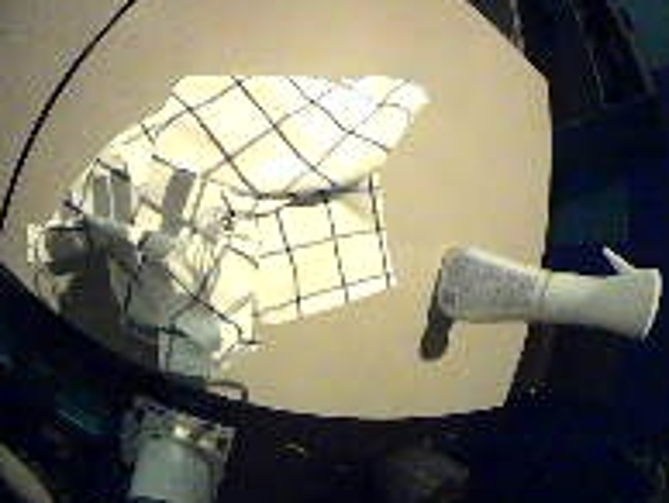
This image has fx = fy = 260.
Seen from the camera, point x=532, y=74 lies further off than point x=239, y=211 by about 233 millimetres.
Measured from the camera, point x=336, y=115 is 247 millimetres away.
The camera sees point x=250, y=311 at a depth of 214 millimetres.
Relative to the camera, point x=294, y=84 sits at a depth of 239 millimetres.
